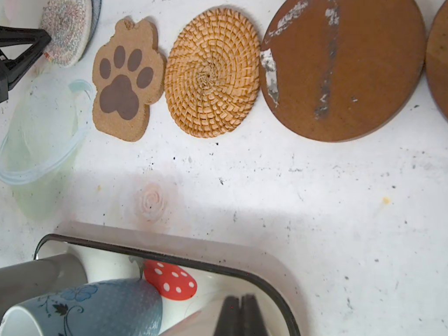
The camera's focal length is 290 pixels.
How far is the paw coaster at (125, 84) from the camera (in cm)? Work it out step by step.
Actual span ≈ 12.2 cm
Opposite edges: (123, 139), (132, 21)
Span in the image = √((132 − 123)² + (139 − 21)²) = 118 px
Depth = focal length × actual span / span in the image = 290 × 12.2 / 118 = 30.0 cm
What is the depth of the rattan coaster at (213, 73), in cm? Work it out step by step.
Actual span ≈ 10.9 cm
Opposite edges: (212, 8), (212, 137)
Span in the image = 137 − 8 = 129 px
Depth = focal length × actual span / span in the image = 290 × 10.9 / 129 = 24.5 cm
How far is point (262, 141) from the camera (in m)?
0.235
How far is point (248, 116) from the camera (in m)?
0.242
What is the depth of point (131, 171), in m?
0.313
